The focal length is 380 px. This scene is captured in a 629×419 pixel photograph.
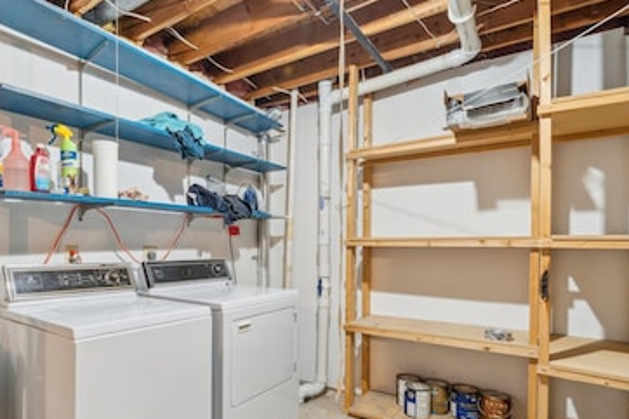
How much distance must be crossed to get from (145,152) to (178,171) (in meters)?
0.31

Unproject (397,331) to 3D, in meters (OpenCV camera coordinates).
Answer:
(0.48, 0.79, 2.54)

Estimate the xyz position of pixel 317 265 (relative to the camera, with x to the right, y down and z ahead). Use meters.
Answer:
(-0.03, 0.48, 3.21)

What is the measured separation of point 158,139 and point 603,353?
2.67 m

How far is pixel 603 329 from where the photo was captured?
2564mm

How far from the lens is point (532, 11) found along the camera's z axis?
252 centimetres

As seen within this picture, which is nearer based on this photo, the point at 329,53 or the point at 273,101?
the point at 329,53

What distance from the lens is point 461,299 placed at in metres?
2.86

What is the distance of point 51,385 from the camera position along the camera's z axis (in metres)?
1.14

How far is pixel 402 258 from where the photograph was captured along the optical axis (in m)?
3.04

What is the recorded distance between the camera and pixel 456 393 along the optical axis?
8.92 feet

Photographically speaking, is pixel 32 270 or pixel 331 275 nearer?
pixel 32 270

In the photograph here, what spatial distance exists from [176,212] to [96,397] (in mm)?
1511

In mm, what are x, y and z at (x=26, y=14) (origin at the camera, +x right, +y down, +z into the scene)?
(-1333, -894, 1563)

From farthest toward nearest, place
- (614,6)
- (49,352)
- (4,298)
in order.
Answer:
(614,6), (4,298), (49,352)

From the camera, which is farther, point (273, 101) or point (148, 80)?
point (273, 101)

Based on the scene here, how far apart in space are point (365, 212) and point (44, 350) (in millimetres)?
2380

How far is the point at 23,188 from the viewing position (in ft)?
4.99

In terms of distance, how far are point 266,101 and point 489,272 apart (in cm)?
229

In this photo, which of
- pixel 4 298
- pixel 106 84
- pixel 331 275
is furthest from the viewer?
pixel 331 275

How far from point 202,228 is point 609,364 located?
7.81 ft

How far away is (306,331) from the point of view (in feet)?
10.7

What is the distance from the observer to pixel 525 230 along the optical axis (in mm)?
2728
